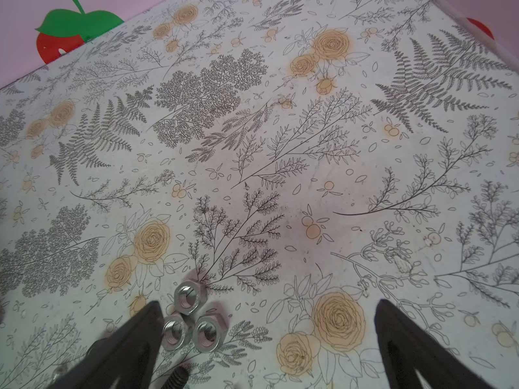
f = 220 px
- how far left right up down to get on the black screw seen at column 180, row 373
(1) left 7.0 centimeters, down 10.7 centimeters
(2) right 7.0 centimeters, up 10.7 centimeters
(3) right 7.0 centimeters, down 10.7 centimeters
(4) left 7.0 centimeters, up 10.7 centimeters
- 1
- does the silver nut seen at column 211, row 327 fall within 8 centimeters of gripper tips
(1) No
(2) Yes
- 1
- Tool tip moves 1.7 centimeters along its heading. Still short of the black screw seen at column 180, row 373 afterwards?
(1) Yes
(2) No
- 1
